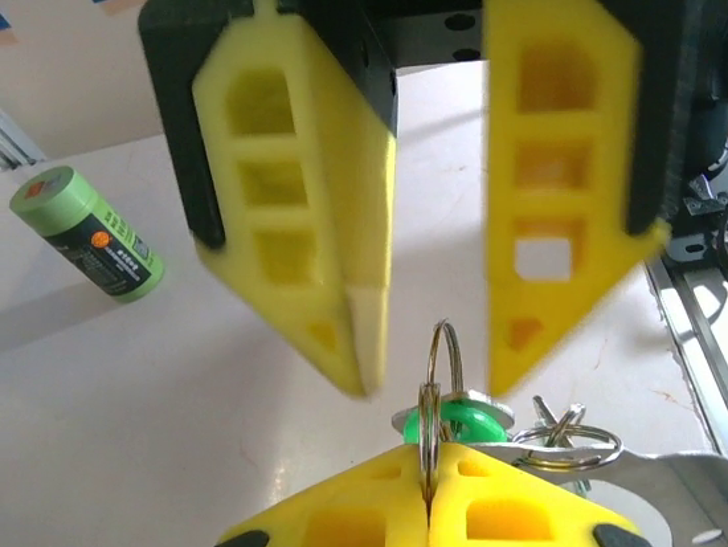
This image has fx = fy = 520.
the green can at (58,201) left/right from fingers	Left by 257 millimeters
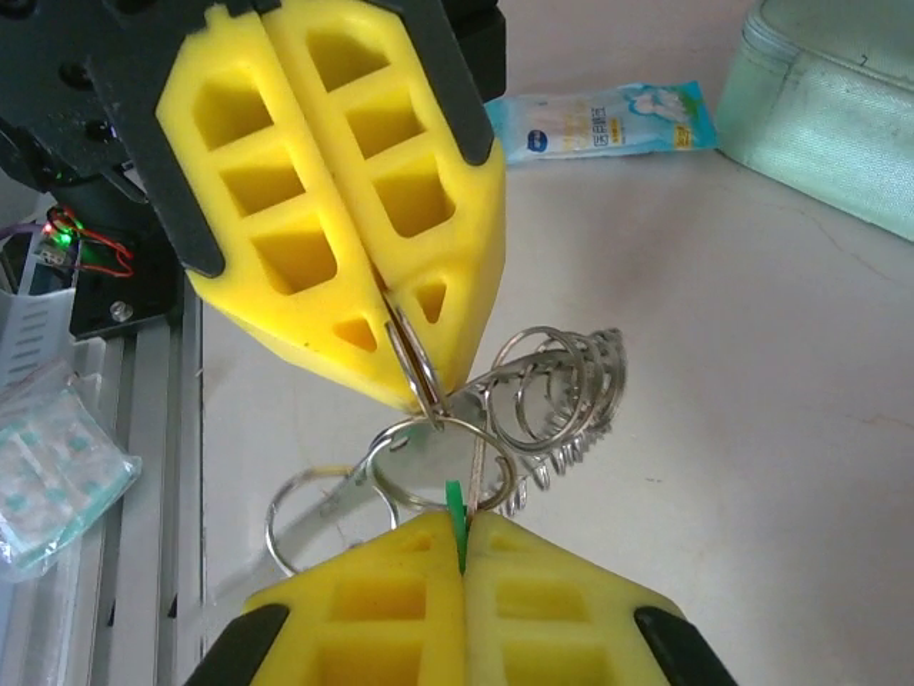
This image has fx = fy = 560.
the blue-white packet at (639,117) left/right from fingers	Right by 133 millimeters
